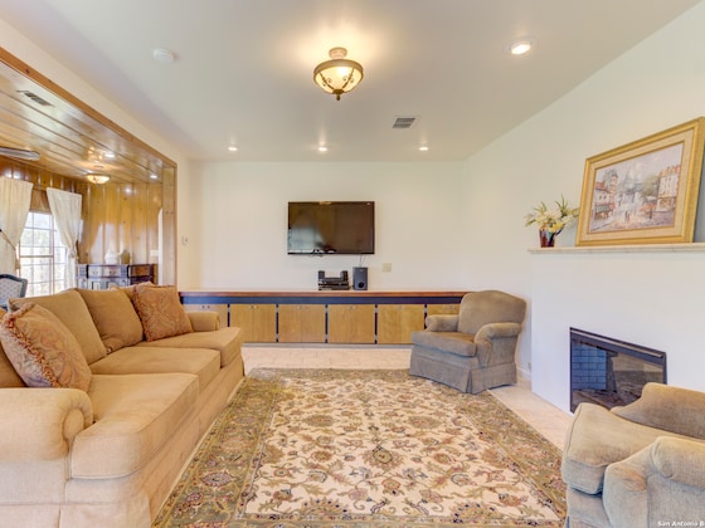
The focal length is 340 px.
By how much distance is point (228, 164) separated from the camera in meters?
5.22

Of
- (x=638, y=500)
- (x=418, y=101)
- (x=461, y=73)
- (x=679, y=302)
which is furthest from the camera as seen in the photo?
(x=418, y=101)

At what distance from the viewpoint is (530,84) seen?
111 inches

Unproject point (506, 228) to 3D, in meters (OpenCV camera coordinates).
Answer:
(1.83, -0.42, 4.00)

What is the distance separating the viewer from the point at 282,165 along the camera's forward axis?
5.23 metres

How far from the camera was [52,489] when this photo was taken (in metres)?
1.41

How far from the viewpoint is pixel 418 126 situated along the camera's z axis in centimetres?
375

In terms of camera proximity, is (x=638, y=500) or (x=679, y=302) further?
(x=679, y=302)

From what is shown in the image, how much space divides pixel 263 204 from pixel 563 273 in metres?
4.04

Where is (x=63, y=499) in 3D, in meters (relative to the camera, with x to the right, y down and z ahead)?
(-1.16, 0.95, 1.42)

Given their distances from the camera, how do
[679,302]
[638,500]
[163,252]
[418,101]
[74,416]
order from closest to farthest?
[638,500], [74,416], [679,302], [418,101], [163,252]

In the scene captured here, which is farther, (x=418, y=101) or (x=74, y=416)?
(x=418, y=101)

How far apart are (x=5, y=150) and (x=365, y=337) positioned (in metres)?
4.30

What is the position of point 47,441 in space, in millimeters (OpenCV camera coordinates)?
(-1162, 679, 1339)

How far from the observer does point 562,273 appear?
9.23 feet

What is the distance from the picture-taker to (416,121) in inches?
142

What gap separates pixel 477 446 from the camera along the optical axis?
2.24 meters

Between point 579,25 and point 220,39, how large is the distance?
90.2 inches

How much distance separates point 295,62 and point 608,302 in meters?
2.85

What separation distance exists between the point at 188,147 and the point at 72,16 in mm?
2509

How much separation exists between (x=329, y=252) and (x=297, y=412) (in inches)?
107

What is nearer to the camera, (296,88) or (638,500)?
(638,500)

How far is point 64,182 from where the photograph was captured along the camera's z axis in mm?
6004
